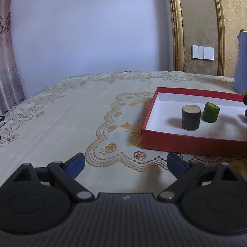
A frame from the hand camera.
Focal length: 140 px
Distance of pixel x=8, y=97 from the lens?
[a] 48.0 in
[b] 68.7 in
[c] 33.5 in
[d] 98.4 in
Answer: c
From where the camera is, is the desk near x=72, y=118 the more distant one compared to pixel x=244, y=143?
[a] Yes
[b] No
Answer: a
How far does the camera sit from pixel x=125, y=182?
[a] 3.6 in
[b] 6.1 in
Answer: b
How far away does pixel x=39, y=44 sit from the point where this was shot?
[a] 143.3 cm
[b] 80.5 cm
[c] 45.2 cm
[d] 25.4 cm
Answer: b
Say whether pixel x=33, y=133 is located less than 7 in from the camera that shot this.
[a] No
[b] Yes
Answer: a
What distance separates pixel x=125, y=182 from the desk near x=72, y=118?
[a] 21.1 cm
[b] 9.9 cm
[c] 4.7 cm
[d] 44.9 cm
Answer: a
